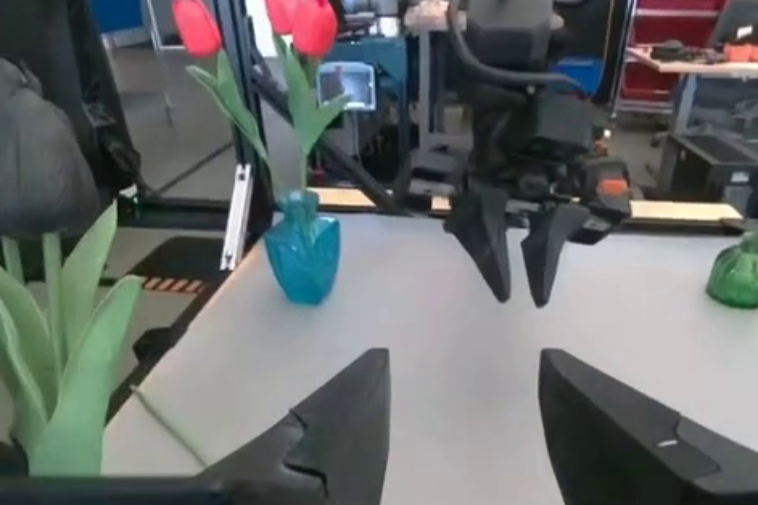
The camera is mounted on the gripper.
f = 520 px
If the leaf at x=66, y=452 and the blue vase swapped places, would the leaf look bigger to the camera afterward? Return JSON. Answer: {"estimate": "no"}
For someone behind the camera facing the same way, is the leaf on their left-hand side? Return JSON. Answer: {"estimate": "yes"}
